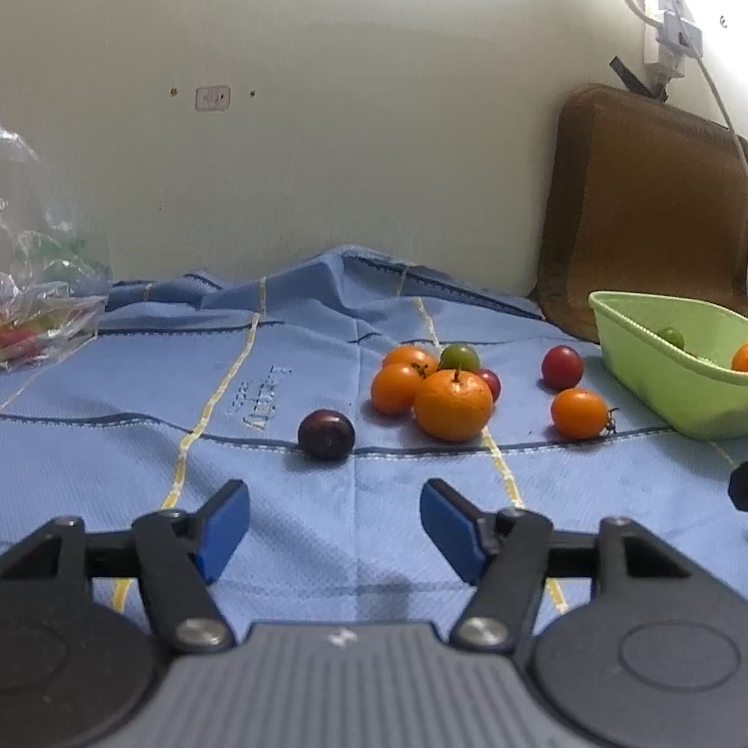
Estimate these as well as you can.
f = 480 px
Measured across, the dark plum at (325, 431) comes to 2.7 cm.
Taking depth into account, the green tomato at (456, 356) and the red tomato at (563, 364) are 7.4 cm apart.
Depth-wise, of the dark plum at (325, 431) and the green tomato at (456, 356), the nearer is the dark plum.
